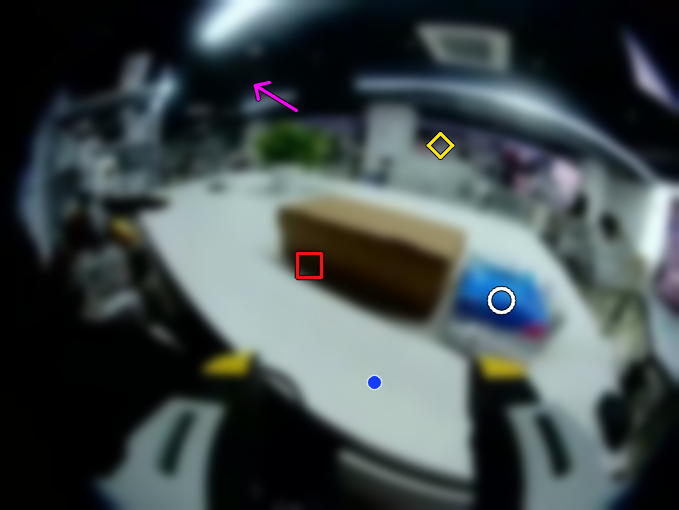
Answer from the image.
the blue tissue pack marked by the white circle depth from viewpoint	0.2 meters
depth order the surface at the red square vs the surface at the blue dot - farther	the surface at the red square
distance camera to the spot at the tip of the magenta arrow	3.1 meters
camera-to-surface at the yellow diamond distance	4.4 meters
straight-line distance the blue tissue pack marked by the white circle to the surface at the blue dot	0.2 meters
